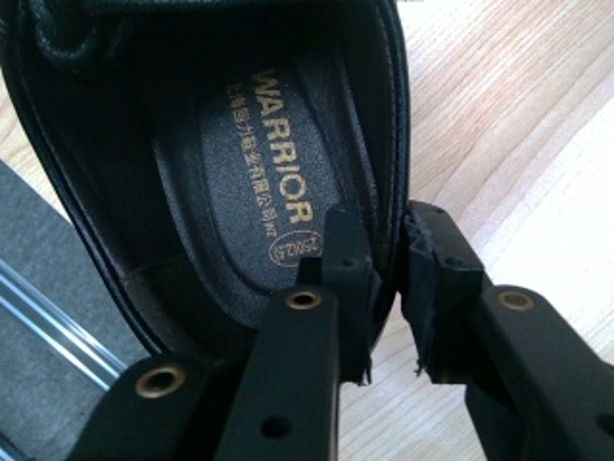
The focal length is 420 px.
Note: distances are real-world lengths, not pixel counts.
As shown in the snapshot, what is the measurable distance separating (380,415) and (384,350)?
36 millimetres

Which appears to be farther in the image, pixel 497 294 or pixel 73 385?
pixel 73 385

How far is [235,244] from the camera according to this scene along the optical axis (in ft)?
0.503

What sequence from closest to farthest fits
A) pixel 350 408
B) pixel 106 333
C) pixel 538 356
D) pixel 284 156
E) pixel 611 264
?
pixel 538 356 → pixel 284 156 → pixel 611 264 → pixel 350 408 → pixel 106 333

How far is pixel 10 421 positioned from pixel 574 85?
1421mm

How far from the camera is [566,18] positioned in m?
0.155

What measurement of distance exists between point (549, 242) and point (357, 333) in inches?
5.22

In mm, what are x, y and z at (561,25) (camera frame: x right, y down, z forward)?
(100, -81, 155)

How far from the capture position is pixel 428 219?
0.316 feet

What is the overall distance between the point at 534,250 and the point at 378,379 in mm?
93

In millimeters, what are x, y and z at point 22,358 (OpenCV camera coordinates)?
(-704, 317, 1089)

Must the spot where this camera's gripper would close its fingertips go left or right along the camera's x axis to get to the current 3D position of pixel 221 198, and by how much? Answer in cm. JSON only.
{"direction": "left", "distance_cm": 5.0}

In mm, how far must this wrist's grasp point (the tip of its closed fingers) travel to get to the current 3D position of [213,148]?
74

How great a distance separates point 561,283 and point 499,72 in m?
0.096

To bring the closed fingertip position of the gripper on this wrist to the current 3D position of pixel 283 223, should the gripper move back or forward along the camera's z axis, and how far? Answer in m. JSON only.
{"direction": "forward", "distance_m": 0.040}

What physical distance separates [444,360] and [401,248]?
0.029 metres

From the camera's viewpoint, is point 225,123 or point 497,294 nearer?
point 497,294

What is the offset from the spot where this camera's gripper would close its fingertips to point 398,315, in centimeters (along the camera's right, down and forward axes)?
(2.3, 3.7, 7.7)

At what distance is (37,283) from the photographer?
1036 mm

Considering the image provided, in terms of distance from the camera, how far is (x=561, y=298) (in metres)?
0.178

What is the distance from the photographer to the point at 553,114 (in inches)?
6.37

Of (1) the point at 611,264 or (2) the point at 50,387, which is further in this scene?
(2) the point at 50,387

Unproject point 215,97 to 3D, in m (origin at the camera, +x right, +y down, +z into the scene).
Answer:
(-0.032, -0.047, 0.150)

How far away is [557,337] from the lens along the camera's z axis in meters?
0.062

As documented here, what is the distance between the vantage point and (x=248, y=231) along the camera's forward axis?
0.153 meters

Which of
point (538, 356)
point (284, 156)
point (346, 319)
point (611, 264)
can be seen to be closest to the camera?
point (538, 356)

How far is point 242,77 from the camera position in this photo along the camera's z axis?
14.8cm
